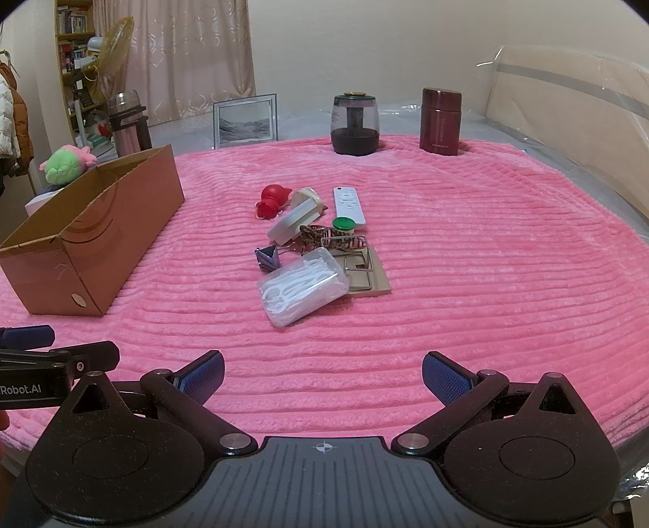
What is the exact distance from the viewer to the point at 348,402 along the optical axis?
230 millimetres

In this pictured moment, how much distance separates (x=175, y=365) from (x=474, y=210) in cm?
50.1

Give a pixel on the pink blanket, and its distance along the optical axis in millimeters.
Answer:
(467, 252), 382 millimeters

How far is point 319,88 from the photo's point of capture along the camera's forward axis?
1.249 metres

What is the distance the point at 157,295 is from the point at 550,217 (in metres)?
0.665

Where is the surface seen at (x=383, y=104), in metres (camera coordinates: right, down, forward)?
(0.297, -0.860, 1.294)

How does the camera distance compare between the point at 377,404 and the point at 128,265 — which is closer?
the point at 377,404

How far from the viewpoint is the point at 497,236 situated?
0.410 meters

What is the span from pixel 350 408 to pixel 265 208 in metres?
0.342

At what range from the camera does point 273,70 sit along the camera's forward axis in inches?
46.41

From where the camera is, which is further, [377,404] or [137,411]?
[377,404]

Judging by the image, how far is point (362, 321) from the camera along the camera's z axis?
0.979 feet

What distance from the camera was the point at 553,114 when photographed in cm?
81.7

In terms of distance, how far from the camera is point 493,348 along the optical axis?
26.0cm

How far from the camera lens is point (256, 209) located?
501 mm

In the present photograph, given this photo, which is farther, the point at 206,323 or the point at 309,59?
the point at 309,59

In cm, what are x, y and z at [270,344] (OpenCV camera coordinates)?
(-4.9, 6.0, 28.2)

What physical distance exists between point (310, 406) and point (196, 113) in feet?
7.584
